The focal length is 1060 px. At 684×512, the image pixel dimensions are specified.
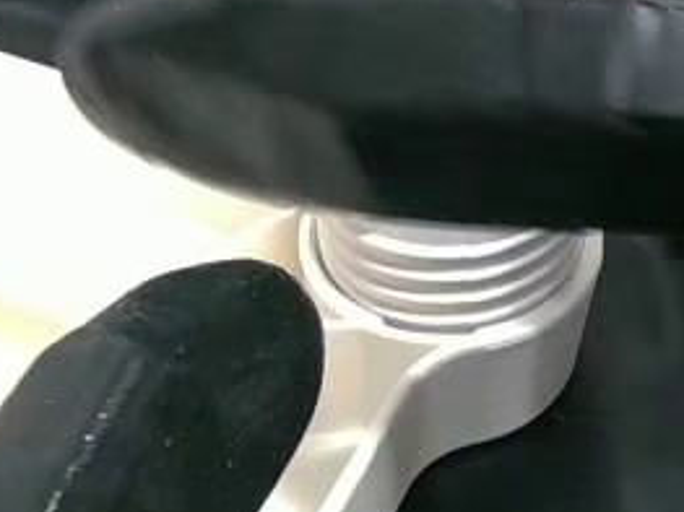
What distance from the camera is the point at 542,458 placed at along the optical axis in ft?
0.700

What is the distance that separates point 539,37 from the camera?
94 mm

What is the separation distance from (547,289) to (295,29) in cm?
9.9

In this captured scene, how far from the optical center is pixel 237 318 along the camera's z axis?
8.9 cm

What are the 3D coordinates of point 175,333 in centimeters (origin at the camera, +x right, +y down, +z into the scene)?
(-1.2, 0.6, 8.0)

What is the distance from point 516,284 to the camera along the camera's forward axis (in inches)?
7.16

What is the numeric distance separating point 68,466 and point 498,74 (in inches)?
1.92

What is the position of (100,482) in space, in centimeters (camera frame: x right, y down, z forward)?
(-1.4, 1.3, 6.7)

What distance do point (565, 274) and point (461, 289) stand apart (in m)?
0.022

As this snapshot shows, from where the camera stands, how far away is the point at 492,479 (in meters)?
0.210

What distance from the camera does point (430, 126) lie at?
95 millimetres

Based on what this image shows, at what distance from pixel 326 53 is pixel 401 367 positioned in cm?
9.7

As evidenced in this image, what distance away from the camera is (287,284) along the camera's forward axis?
9.8 cm

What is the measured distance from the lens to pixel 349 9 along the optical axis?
0.100 m

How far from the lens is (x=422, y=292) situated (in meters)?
0.182

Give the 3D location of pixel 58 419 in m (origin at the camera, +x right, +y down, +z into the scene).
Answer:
(-0.017, 0.010, 0.070)

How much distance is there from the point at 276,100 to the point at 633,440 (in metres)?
0.143
